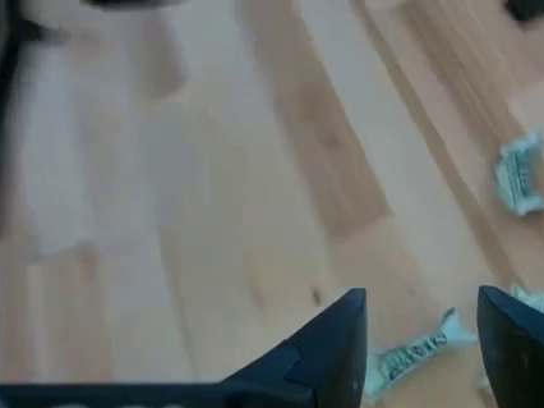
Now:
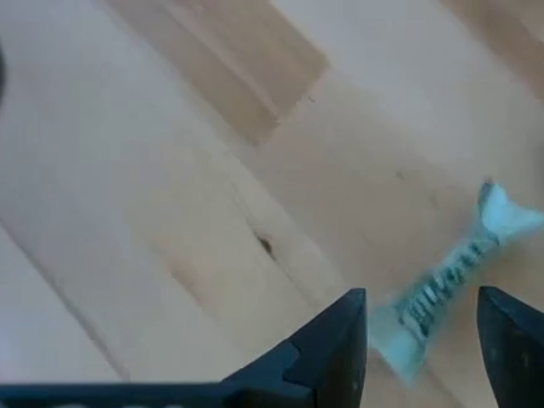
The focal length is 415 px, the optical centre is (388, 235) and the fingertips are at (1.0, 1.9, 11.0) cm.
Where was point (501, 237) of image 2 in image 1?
[448, 339]
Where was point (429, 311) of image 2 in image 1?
[398, 367]
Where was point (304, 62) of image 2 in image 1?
[380, 206]
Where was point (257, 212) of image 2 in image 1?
[321, 278]
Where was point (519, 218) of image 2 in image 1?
[461, 333]
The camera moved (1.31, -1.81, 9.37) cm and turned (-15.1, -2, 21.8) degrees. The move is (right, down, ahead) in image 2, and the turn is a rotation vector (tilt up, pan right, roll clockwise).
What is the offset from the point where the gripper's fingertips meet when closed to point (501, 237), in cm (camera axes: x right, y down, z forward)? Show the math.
Same point in image 1: (448, 339)
Lens distortion: small
Without the rotation = (448, 339) rotated by (15.1, 2, -21.8) degrees = (475, 199)
Disparity in y = 199 - 237 = -38 px
Pixels from centre = 199 - 235 = -36 px
Depth = (focal length * move down - pixels from centre * move ahead) / disparity = (415 * (-1.81) - (-36) * 9.37) / (-38) = (-751.15 - (-337.32)) / (-38) = -413.83 / (-38) = 10.9 cm
Right of the camera = (x - centre x) * depth / focal length = (501 - 388) * 10.9 / 415 = 3.0 cm
Down from the camera = (y - centre y) * depth / focal length = (237 - 235) * 10.9 / 415 = 0.1 cm
From the fingertips = (right, down, depth) - fingertips = (3.0, 0.1, 10.9) - (1.0, 1.9, 11.0) = (2.0, -1.8, -0.1) cm
Is that point where the fingertips would close? maybe
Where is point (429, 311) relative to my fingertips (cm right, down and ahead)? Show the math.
Same point in image 1: (398, 367)
Lens distortion: small
Without the rotation = (398, 367) rotated by (15.1, 2, -21.8) degrees = (438, 241)
Disparity in y = 241 - 311 = -70 px
Pixels from centre = 241 - 235 = 6 px
Depth = (focal length * move down - pixels from centre * move ahead) / disparity = (415 * (-1.81) - 6 * 9.37) / (-70) = (-751.15 - 56.22) / (-70) = -807.37 / (-70) = 11.5 cm
Right of the camera = (x - centre x) * depth / focal length = (429 - 388) * 11.5 / 415 = 1.1 cm
Down from the camera = (y - centre y) * depth / focal length = (311 - 235) * 11.5 / 415 = 2.1 cm
From the fingertips = (right, down, depth) - fingertips = (1.1, 2.1, 11.5) - (1.0, 1.9, 11.0) = (0.1, 0.2, 0.5) cm
Is that point where the fingertips would close? yes
